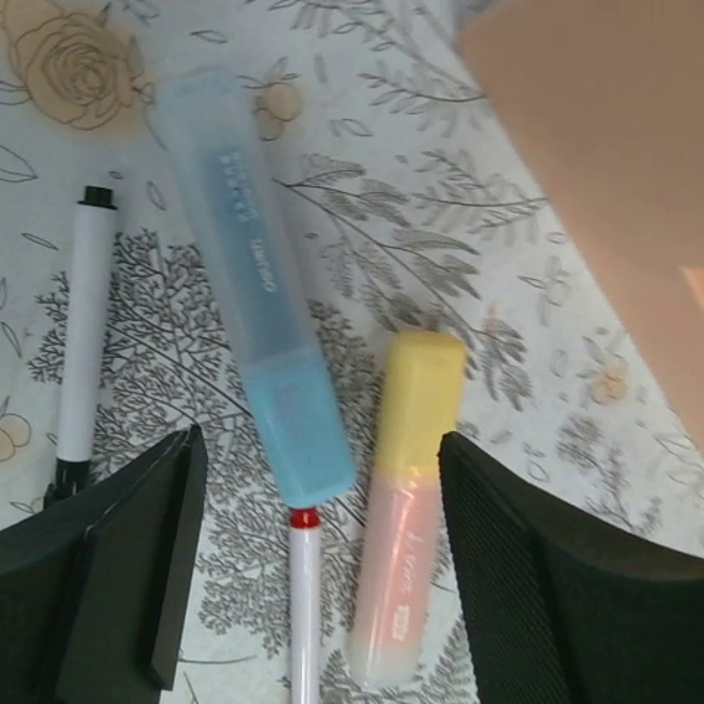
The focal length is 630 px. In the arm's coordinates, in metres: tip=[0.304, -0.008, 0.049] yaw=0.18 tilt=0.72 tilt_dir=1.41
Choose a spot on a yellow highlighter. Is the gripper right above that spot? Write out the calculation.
Yellow highlighter: at (423, 389)
Where the gripper would land: (296, 411)
Error right in the picture ≈ 0.037 m
Error up in the picture ≈ 0.003 m
Picture right, in the arm's axes = (cos(yaw), sin(yaw)) = (cos(0.18), sin(0.18)) = (0.984, 0.179)
Picture up, in the arm's axes = (-sin(yaw), cos(yaw)) = (-0.179, 0.984)
Move = error right · picture right + error up · picture up = 0.037 · (0.984, 0.179) + 0.003 · (-0.179, 0.984) = (0.036, 0.010) m
Goal = tip + move = (0.304, -0.008) + (0.036, 0.010) = (0.340, 0.002) m
Distance to move = √(0.036² + 0.010²) = 0.037 m
Lined up (within 0.02 m)? 0.037 ≥ 0.02, so no
